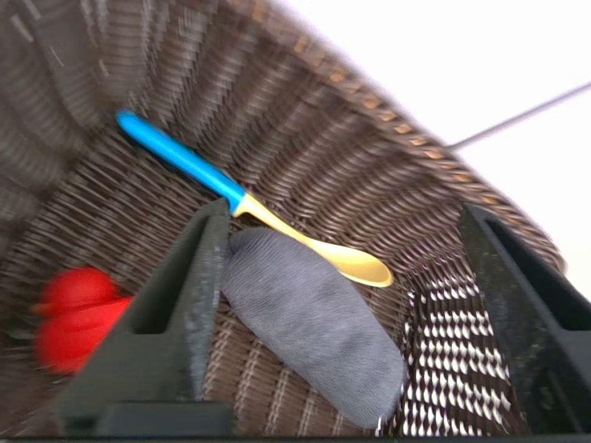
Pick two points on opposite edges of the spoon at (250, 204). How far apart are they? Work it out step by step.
Physical size: about 19.9 cm
Endpoints: (121, 127), (386, 285)
Size in the image = sqrt((386 - 121)^2 + (285 - 127)^2) = 309 px
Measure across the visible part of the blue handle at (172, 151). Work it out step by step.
Physical size: about 8.4 cm
Endpoints: (119, 111), (239, 202)
Size in the image = sqrt((239 - 119)^2 + (202 - 111)^2) = 151 px
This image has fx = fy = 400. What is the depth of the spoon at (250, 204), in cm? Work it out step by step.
Distance from the camera = focal length * physical size / size in the image = 400 * 19.9 / 309 = 25.8 cm
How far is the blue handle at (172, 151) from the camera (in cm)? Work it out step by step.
Distance from the camera = focal length * physical size / size in the image = 400 * 8.4 / 151 = 22.3 cm
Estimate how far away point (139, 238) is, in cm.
21.9
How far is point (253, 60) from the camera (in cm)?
18.0
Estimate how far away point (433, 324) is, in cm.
27.0
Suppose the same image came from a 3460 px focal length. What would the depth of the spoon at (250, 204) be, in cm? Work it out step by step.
Distance from the camera = focal length * physical size / size in the image = 3460 * 19.9 / 309 = 222.8 cm
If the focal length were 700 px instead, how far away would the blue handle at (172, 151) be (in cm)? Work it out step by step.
Distance from the camera = focal length * physical size / size in the image = 700 * 8.4 / 151 = 38.9 cm
